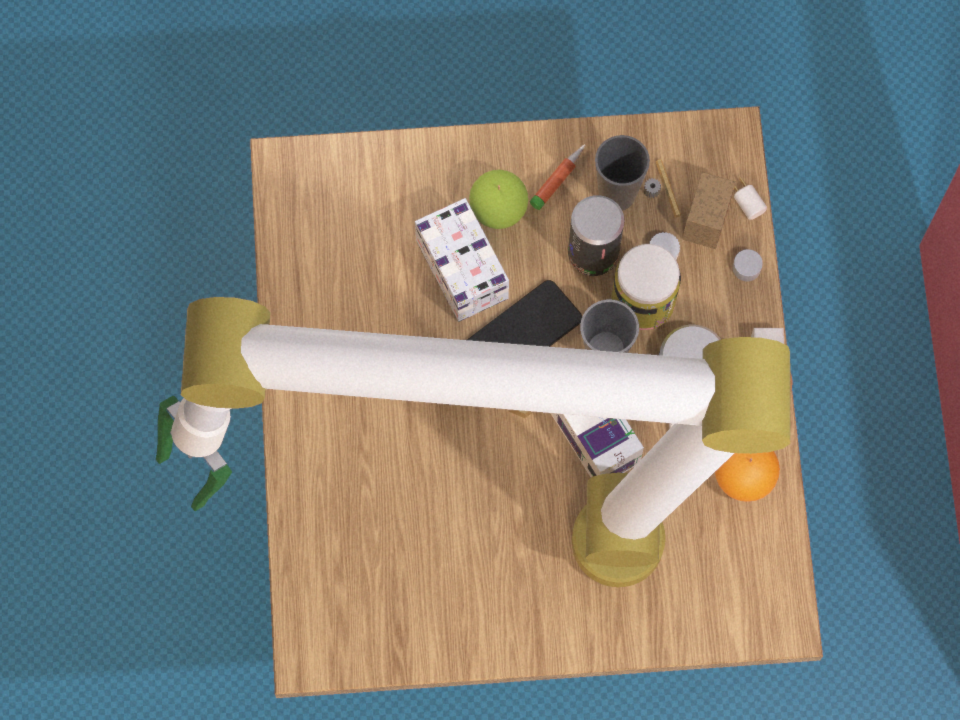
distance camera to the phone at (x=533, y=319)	3.06 m
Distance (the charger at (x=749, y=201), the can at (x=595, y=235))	0.24 m
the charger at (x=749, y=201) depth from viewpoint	3.09 m
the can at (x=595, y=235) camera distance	2.97 m
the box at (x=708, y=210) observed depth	3.04 m
